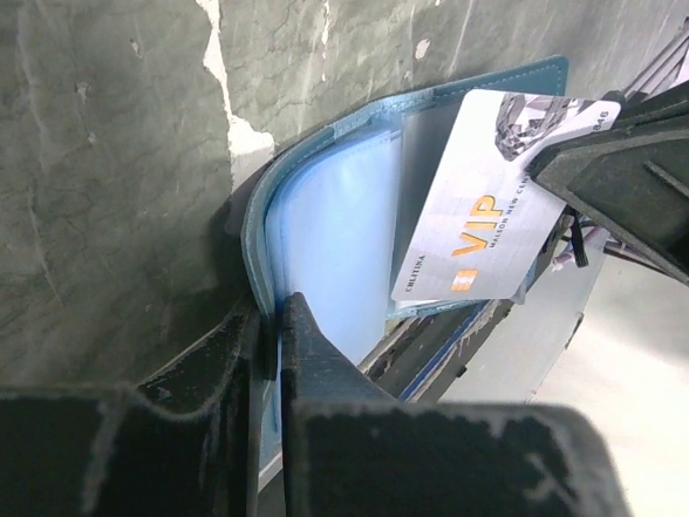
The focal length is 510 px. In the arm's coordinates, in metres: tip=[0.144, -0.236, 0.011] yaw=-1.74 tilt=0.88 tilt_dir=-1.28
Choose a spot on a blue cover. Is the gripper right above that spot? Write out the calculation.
Blue cover: pixel (341, 189)
Spot straight below the gripper: (257, 286)
Offset right in the picture ≈ 0.028 m
Offset up in the picture ≈ 0.026 m
Picture right, in the arm's axes = (cos(yaw), sin(yaw)) = (cos(-1.74), sin(-1.74)) = (-0.168, -0.986)
Picture up, in the arm's axes = (-sin(yaw), cos(yaw)) = (0.986, -0.168)
Move = offset right × picture right + offset up × picture up = 0.028 × (-0.168, -0.986) + 0.026 × (0.986, -0.168) = (0.021, -0.032) m
Goal = tip + move = (0.144, -0.236) + (0.021, -0.032) = (0.165, -0.268) m
Distance to move = √(0.021² + (-0.032)²) = 0.038 m
Lined up (within 0.02 m)? 0.038 ≥ 0.02, so no
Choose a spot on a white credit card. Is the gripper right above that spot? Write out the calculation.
White credit card: pixel (490, 215)
Spot straight below the gripper: (257, 286)
Offset right in the picture ≈ 0.075 m
Offset up in the picture ≈ 0.010 m
Picture right, in the arm's axes = (cos(yaw), sin(yaw)) = (cos(-1.74), sin(-1.74)) = (-0.168, -0.986)
Picture up, in the arm's axes = (-sin(yaw), cos(yaw)) = (0.986, -0.168)
Move = offset right × picture right + offset up × picture up = 0.075 × (-0.168, -0.986) + 0.010 × (0.986, -0.168) = (-0.003, -0.076) m
Goal = tip + move = (0.144, -0.236) + (-0.003, -0.076) = (0.141, -0.312) m
Distance to move = √((-0.003)² + (-0.076)²) = 0.076 m
Lined up (within 0.02 m)? 0.076 ≥ 0.02, so no
